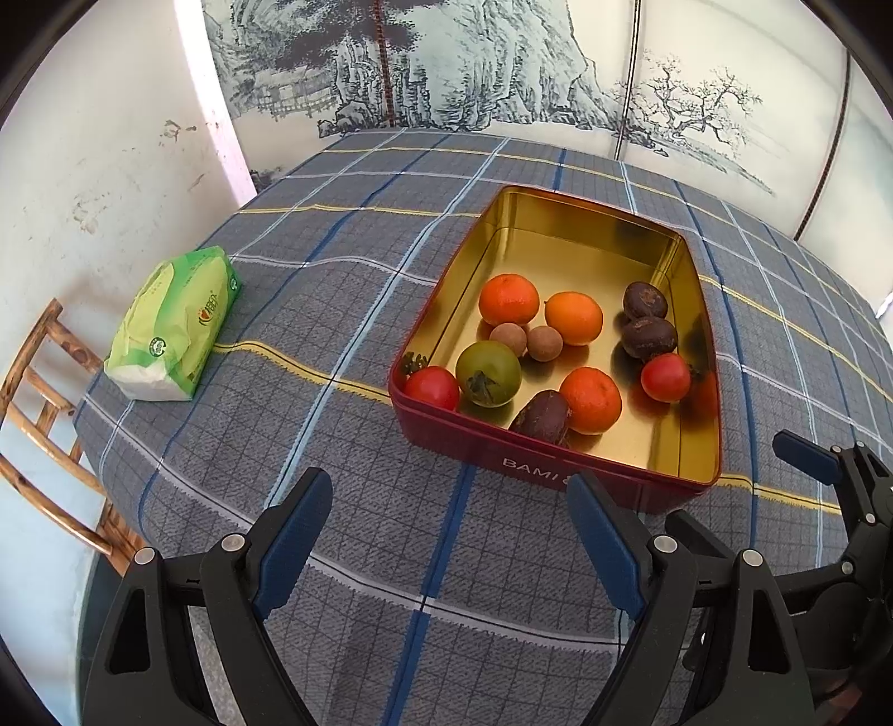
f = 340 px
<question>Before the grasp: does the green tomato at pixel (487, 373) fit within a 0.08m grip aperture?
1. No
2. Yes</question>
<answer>2. Yes</answer>
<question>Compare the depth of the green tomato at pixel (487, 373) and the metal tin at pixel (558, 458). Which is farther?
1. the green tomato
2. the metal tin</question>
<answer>1. the green tomato</answer>
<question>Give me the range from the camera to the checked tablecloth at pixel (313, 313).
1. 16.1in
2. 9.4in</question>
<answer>2. 9.4in</answer>
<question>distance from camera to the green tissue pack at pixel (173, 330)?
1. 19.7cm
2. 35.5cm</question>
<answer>1. 19.7cm</answer>
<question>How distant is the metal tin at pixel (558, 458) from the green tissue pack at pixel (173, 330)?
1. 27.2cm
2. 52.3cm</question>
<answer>1. 27.2cm</answer>
